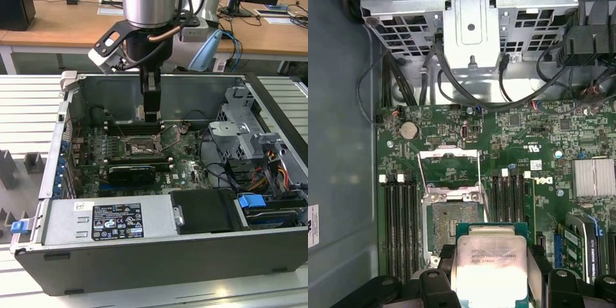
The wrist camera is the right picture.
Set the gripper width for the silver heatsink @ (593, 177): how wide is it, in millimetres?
47

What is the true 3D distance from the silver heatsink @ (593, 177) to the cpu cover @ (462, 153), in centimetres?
15.0

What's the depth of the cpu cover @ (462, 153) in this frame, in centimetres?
24.6

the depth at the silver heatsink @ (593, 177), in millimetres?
281

